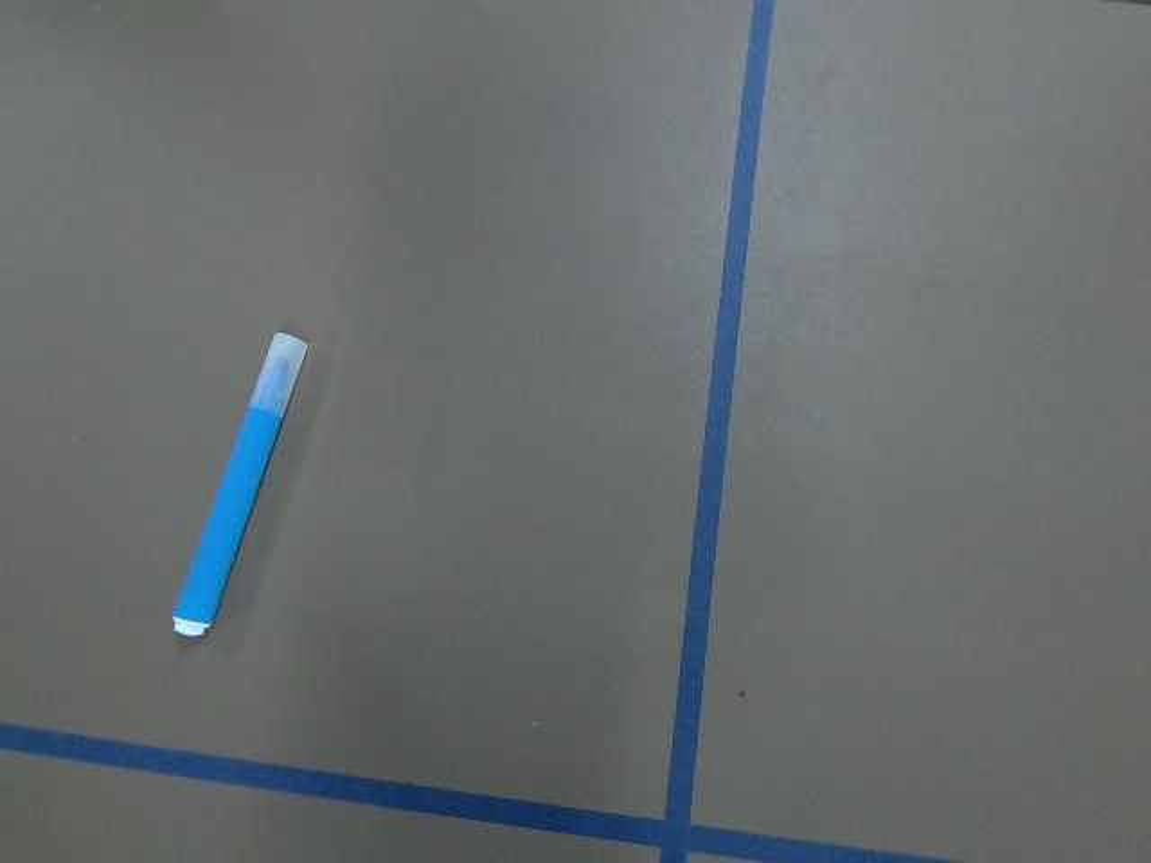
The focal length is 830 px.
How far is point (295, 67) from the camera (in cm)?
41.3
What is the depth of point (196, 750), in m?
0.341
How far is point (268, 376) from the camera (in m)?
0.365
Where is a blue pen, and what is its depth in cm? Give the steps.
Location: (205, 583)
Opposite edges: (186, 635), (294, 336)
Size in pixels = √((294 - 186)² + (635 - 336)²) = 318 px
Physical size ≈ 13.4 cm
Distance = focal length · physical size / size in pixels = 830 · 13.4 / 318 = 35.0 cm
